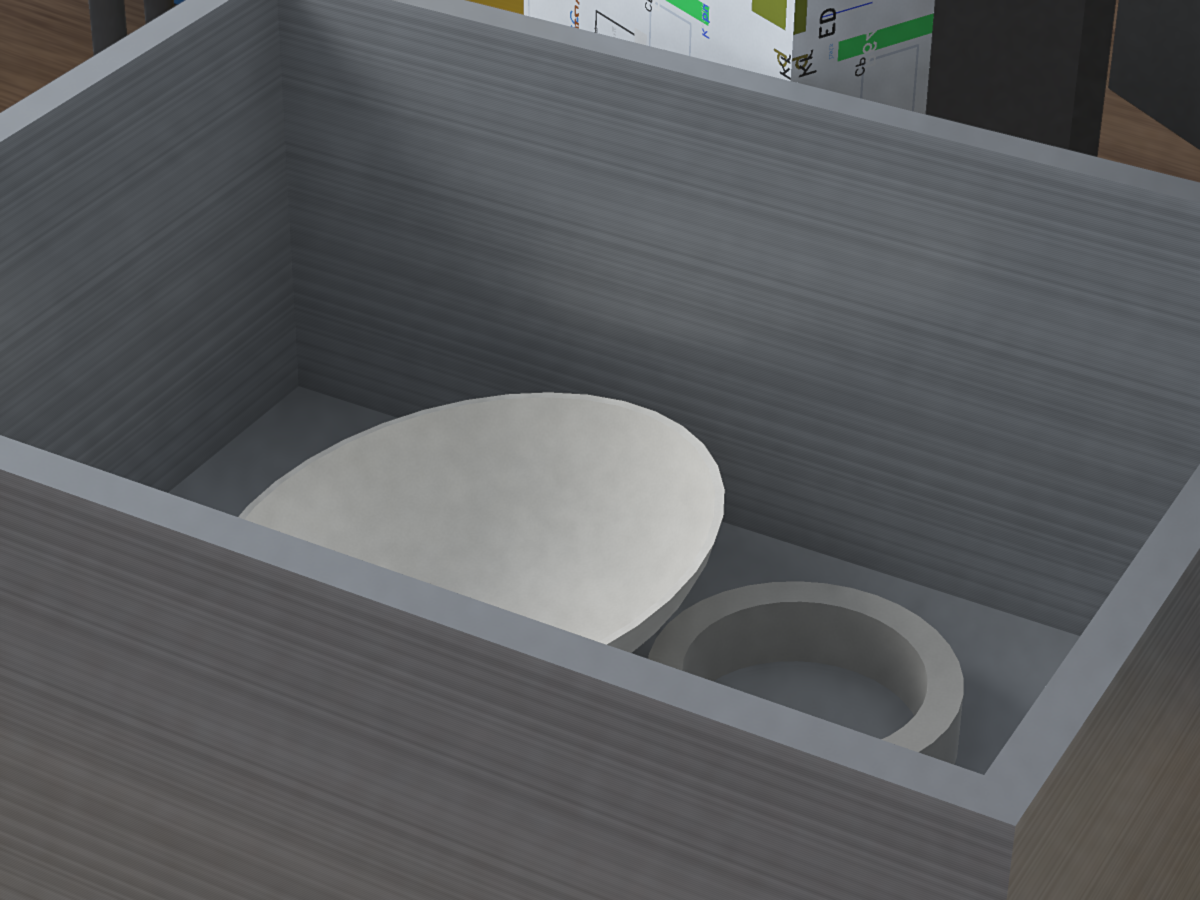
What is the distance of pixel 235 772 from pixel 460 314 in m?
0.311

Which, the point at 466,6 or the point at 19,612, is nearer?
the point at 19,612

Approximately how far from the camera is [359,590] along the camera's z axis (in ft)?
2.225

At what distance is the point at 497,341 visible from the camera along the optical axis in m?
1.008

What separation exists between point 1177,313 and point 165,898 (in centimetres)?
34.7

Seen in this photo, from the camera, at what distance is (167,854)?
763 mm

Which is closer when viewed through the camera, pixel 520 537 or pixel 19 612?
pixel 19 612

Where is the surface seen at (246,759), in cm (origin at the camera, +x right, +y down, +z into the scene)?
(-9.0, 7.9, 72.7)

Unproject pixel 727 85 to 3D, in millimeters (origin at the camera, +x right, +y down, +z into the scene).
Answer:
(40, -116, 907)

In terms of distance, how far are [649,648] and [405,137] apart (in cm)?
19.7

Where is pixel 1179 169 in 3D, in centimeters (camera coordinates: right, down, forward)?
(55.3, -26.8, 273.1)

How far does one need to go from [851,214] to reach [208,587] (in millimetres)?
291

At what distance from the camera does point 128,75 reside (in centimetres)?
91.7

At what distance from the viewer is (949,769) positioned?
625mm

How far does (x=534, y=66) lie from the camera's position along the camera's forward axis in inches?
37.06

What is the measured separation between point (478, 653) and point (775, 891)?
8.8 centimetres

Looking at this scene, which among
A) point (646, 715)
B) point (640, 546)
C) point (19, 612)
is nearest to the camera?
point (646, 715)

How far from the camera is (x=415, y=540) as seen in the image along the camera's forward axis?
0.968 meters

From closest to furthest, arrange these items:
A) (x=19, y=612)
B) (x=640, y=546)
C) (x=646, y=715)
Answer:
(x=646, y=715) < (x=19, y=612) < (x=640, y=546)

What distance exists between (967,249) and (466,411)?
0.189 metres

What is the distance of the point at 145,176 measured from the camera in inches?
37.07

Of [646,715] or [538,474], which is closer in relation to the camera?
[646,715]

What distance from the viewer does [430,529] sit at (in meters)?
0.970
